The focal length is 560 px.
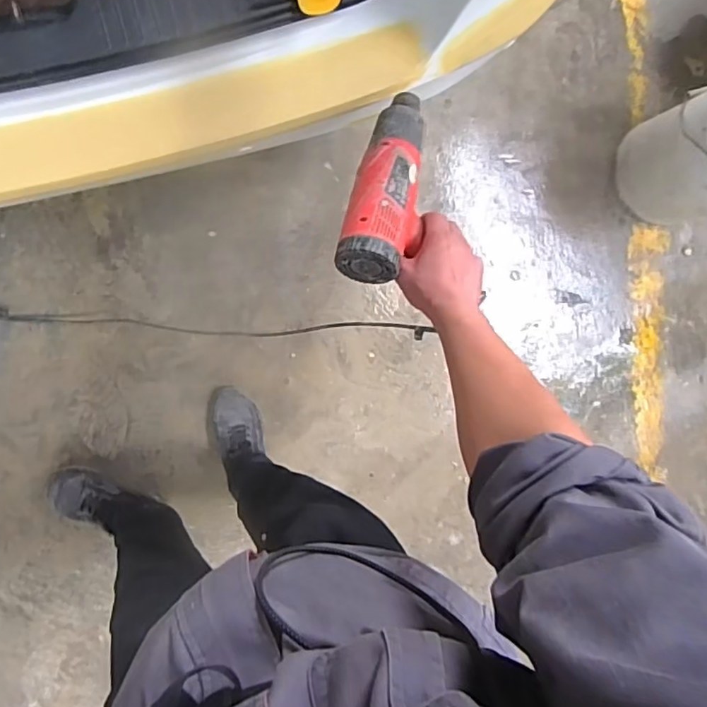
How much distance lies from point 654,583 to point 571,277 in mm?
1361

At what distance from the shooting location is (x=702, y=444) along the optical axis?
168.9 centimetres

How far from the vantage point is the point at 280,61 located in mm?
669

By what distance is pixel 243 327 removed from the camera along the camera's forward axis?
133.7 centimetres

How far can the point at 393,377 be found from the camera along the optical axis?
1417 mm

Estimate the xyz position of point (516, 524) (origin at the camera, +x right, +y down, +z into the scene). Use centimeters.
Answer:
(9.3, 9.9, 35.3)

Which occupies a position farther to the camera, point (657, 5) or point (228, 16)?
point (657, 5)

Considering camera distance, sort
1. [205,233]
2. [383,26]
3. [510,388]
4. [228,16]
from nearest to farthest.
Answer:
[510,388]
[228,16]
[383,26]
[205,233]

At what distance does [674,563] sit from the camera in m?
0.274

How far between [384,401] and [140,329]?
0.624 meters

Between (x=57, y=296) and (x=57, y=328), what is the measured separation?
0.074 m

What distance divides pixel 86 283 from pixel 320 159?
61.7 cm

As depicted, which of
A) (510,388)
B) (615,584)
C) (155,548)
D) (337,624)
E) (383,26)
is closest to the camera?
(615,584)

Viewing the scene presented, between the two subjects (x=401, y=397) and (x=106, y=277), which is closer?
(x=106, y=277)

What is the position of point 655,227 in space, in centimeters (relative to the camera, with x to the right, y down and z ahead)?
(78.7, -35.0, 156.1)

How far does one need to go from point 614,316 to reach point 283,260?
897 mm

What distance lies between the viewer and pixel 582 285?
1.522m

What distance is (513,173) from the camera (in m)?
1.456

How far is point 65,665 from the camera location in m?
1.307

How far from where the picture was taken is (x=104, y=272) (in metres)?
1.225

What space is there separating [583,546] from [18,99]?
693mm

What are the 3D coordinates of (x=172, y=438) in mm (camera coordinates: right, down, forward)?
(-440, 195, 1299)

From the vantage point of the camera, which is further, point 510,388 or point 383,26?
point 383,26
